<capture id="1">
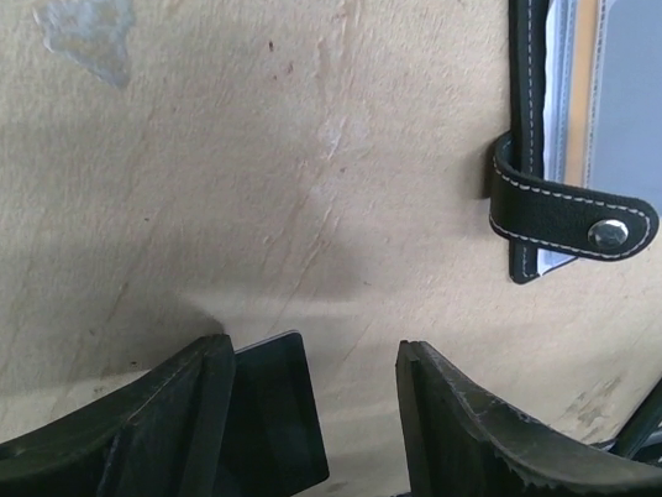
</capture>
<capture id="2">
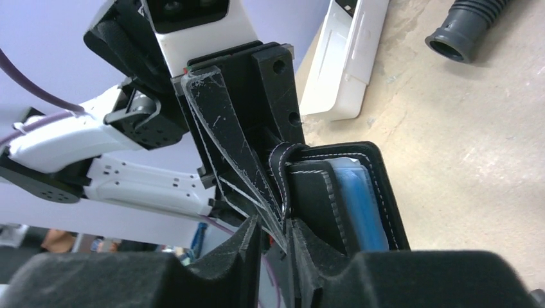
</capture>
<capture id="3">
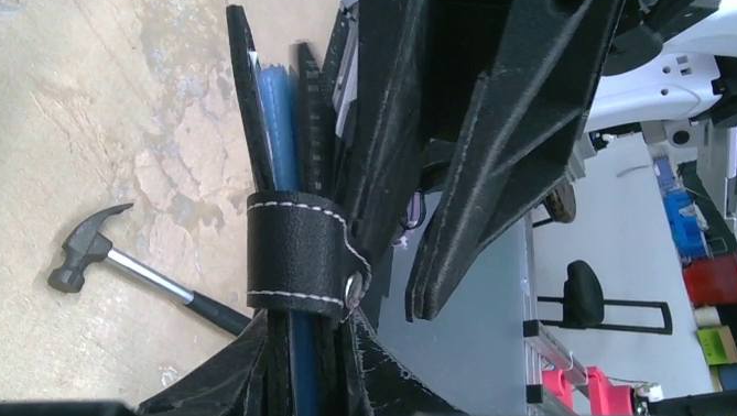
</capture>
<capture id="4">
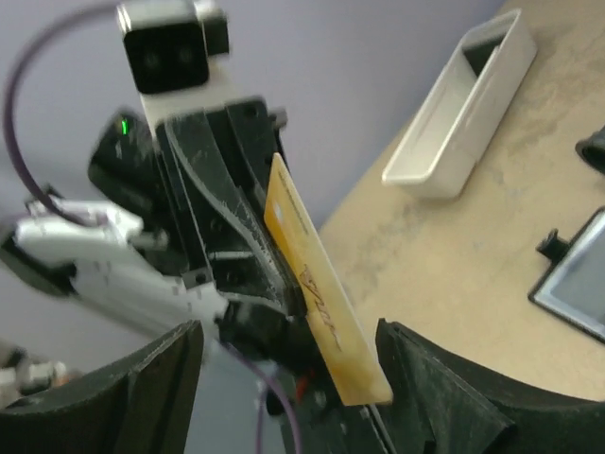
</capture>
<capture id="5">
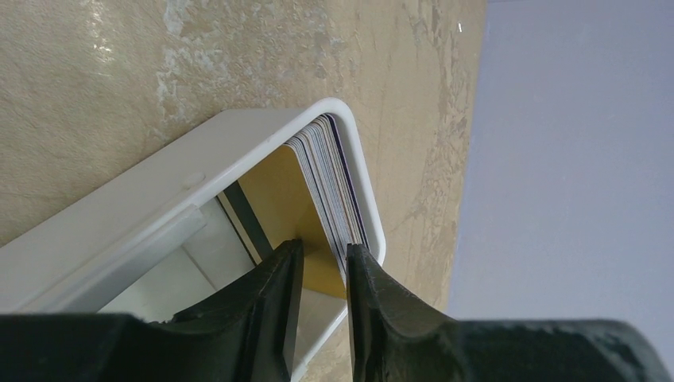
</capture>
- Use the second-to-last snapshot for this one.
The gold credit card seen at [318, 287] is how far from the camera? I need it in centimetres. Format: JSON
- {"result_cm": 14.6}
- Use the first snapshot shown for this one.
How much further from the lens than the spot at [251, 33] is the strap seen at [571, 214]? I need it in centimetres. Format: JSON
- {"result_cm": 2.9}
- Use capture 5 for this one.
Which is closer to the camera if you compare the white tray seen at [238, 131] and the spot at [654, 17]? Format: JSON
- {"result": "white tray seen at [238, 131]"}
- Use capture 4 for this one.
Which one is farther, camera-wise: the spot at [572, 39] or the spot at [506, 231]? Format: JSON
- {"result": "spot at [572, 39]"}
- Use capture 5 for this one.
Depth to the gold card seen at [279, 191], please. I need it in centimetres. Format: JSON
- {"result_cm": 13.3}
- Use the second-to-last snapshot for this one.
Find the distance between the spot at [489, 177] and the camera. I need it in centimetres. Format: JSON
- {"result_cm": 50.0}
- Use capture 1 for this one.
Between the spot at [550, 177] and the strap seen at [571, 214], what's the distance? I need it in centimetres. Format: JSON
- {"result_cm": 2.3}
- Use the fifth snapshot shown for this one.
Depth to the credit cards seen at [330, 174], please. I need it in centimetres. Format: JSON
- {"result_cm": 12.8}
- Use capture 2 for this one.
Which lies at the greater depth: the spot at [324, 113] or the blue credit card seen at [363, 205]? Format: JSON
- {"result": "spot at [324, 113]"}
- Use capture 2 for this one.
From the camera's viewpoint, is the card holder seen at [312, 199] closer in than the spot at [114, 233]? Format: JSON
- {"result": true}
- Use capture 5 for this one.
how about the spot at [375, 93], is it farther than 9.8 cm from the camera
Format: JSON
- {"result": true}
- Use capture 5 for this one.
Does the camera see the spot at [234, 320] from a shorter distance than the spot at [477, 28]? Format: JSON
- {"result": true}
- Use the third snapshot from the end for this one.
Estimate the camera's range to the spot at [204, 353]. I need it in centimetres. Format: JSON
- {"result_cm": 32.1}
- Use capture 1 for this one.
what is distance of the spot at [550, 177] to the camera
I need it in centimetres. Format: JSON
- {"result_cm": 15.8}
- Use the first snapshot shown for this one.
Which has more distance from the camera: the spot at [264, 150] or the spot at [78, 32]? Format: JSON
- {"result": "spot at [264, 150]"}
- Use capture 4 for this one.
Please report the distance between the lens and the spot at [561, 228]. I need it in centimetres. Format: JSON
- {"result_cm": 38.3}
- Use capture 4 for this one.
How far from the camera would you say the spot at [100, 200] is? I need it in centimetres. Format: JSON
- {"result_cm": 71.5}
